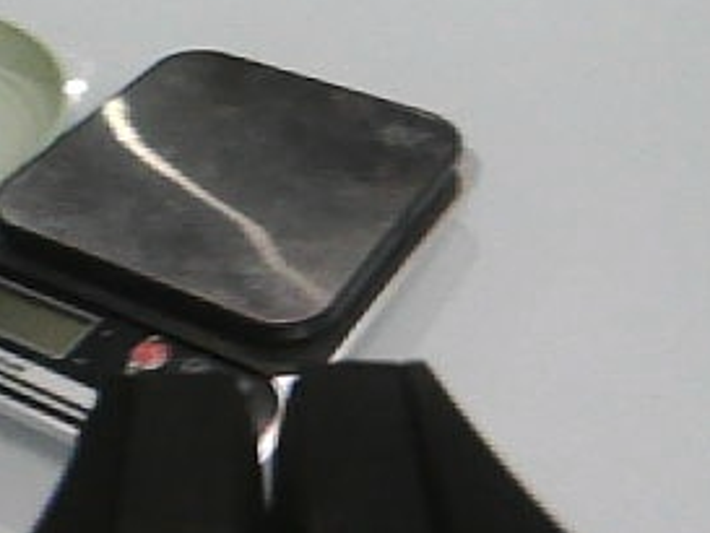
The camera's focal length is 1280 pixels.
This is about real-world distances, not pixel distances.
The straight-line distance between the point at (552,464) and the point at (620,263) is 11.0 centimetres.
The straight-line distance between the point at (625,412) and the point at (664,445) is 1.7 centimetres.
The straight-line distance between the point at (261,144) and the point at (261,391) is 11.7 centimetres.
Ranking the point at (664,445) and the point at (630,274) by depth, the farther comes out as the point at (630,274).
